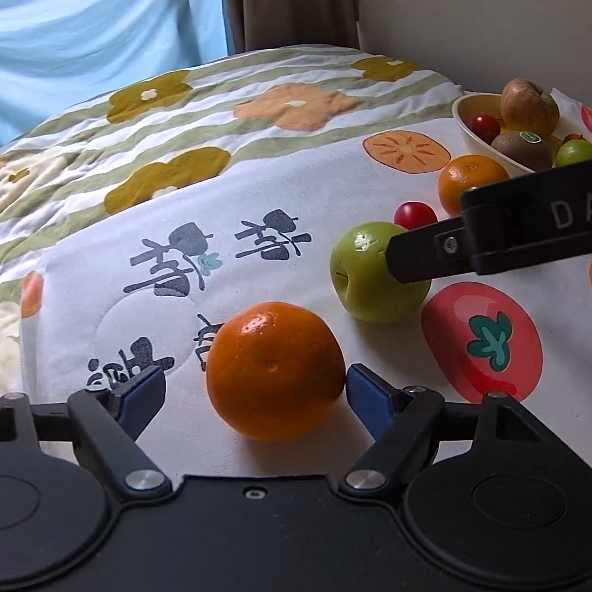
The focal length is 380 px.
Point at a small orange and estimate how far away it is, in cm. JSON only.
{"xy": [274, 366], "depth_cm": 13.2}
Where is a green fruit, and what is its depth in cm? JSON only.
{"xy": [366, 286], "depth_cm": 17.5}
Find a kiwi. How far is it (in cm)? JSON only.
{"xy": [525, 148], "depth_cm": 24.0}
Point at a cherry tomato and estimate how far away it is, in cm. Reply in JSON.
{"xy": [413, 214], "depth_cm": 22.4}
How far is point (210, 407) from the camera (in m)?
0.183
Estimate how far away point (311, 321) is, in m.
0.142
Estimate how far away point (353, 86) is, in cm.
86.8
